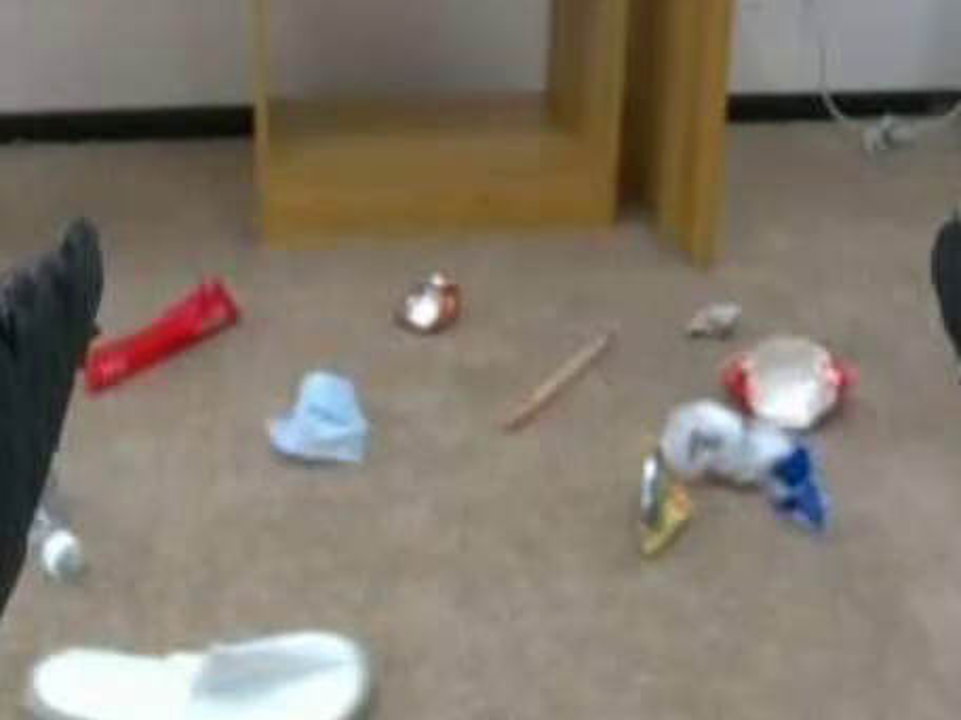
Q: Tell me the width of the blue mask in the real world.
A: 4.0 in.
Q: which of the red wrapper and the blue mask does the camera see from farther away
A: The red wrapper.
